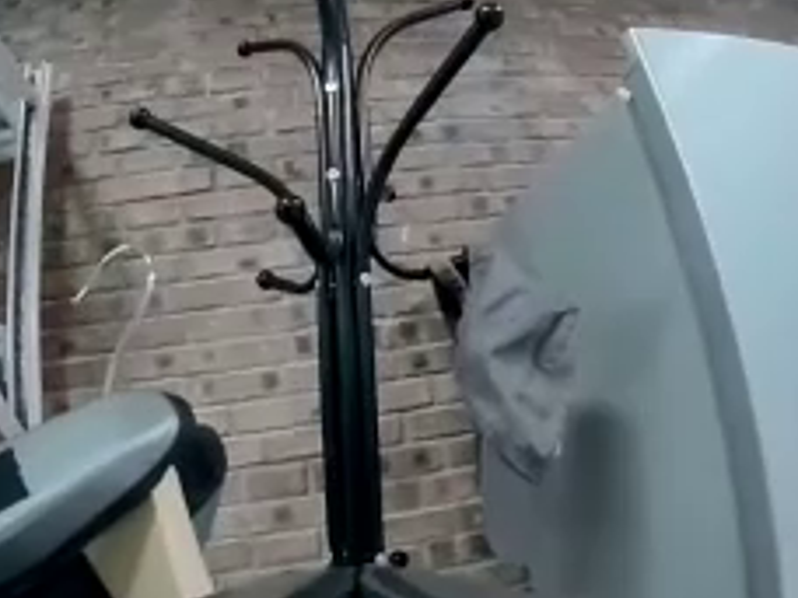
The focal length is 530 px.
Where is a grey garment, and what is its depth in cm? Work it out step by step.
Position in the image: (516, 333)
Edge pixels: (497, 453), (529, 277)
Apparent span = sqrt((529 - 497)**2 + (453 - 277)**2) = 179 px
Physical span ~ 15.2 cm
Distance from the camera = focal length * physical span / apparent span = 530 * 15.2 / 179 = 45.0 cm
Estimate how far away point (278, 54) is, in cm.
110.4
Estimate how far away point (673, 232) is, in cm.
43.8
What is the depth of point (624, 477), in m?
0.56
